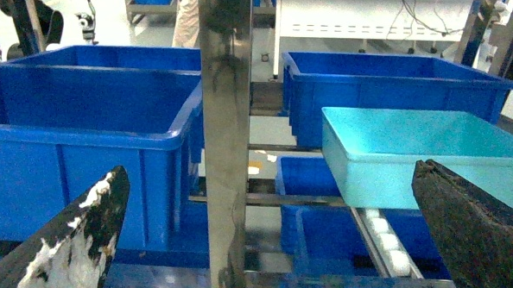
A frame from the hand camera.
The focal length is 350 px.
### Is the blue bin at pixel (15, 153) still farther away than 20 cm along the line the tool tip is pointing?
Yep.

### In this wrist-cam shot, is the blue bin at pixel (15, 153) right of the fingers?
Nope.

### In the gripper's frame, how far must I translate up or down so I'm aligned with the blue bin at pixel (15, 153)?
20.4 cm down.

